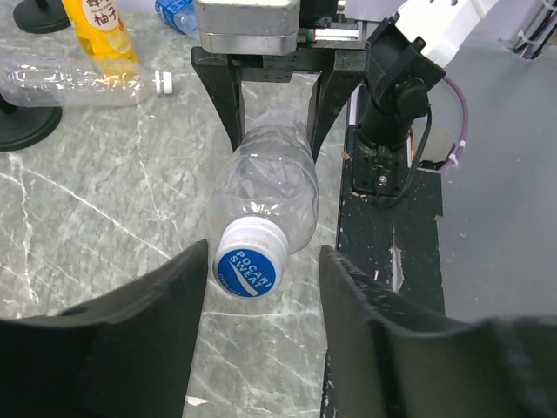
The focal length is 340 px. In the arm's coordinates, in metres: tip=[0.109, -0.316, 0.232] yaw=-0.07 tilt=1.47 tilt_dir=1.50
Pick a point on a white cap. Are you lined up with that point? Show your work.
White cap: pixel (252, 252)
Going straight down, the gripper lands at: (263, 251)
Error right in the image ~ -0.004 m
Error up in the image ~ -0.007 m
Image right, in the arm's axes = (cos(yaw), sin(yaw)) = (cos(-0.07), sin(-0.07)) = (0.998, -0.070)
Image up, in the arm's axes = (-sin(yaw), cos(yaw)) = (0.070, 0.998)
Move = error right * image right + error up * image up = -0.004 * (0.998, -0.070) + (-0.007) * (0.070, 0.998) = (-0.004, -0.007) m
Goal = tip + move = (0.109, -0.316) + (-0.004, -0.007) = (0.105, -0.323) m
Distance to move = sqrt((-0.004)**2 + (-0.007)**2) = 0.008 m
Lined up (within 0.02 m)? 0.008 < 0.02, so yes
